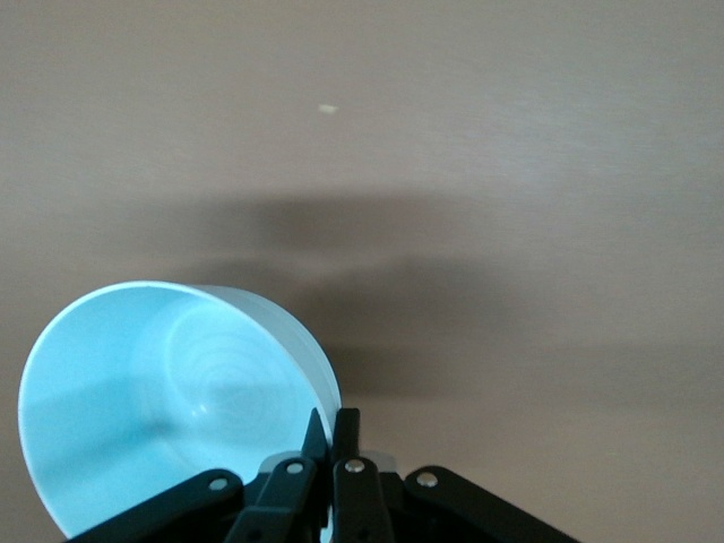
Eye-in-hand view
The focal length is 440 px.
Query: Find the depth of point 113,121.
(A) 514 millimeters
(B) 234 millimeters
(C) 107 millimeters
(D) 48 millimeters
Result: (B)
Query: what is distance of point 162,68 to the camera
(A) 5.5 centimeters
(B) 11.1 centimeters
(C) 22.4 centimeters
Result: (C)
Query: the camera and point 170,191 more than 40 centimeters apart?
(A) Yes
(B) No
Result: (B)
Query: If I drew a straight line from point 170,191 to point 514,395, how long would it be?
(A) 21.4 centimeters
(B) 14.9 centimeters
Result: (A)
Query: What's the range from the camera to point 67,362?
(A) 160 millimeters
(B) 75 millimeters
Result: (A)
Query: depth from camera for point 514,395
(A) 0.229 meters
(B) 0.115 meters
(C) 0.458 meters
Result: (A)
